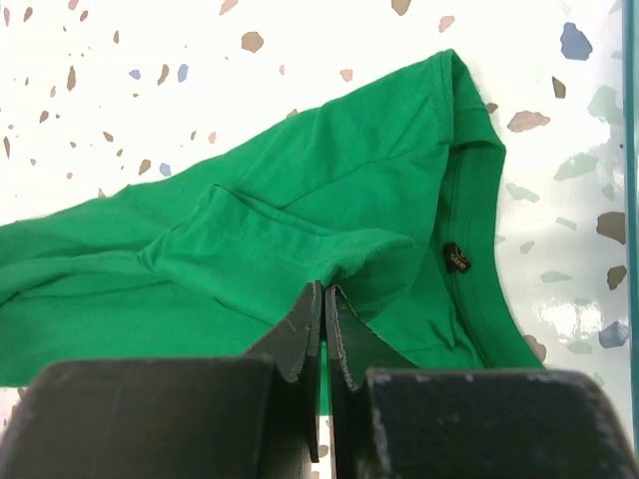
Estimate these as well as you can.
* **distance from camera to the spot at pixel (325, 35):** 264 millimeters
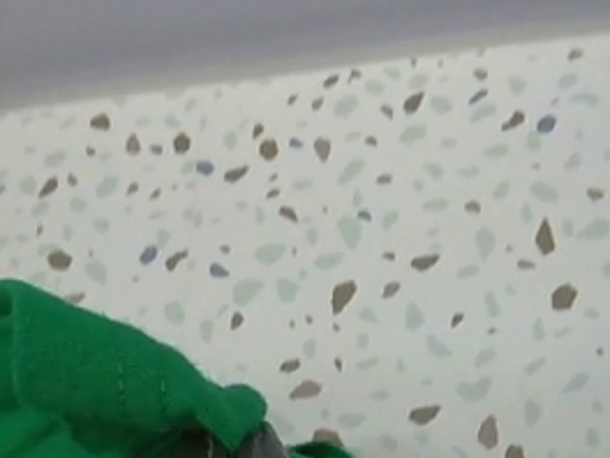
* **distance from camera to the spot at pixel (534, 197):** 624 millimeters
